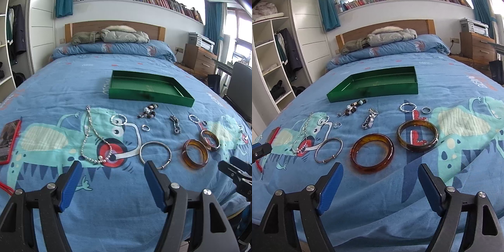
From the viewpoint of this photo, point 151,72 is 66.8 centimetres away.
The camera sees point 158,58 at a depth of 131.1 centimetres.
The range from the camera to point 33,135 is 23.2 centimetres.
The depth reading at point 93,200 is 16.1 centimetres.
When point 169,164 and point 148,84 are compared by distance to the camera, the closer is point 169,164.
